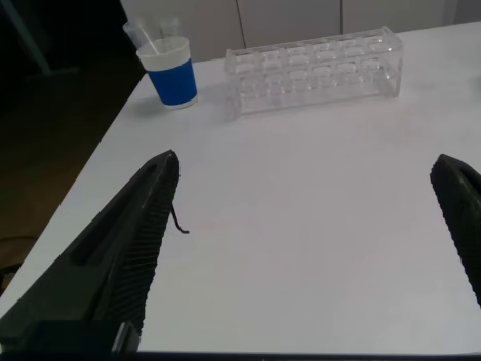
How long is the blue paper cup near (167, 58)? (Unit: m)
About 0.103m.
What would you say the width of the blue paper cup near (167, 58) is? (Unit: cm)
6.4cm
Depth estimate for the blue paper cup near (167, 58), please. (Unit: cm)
About 47.1cm from the camera.
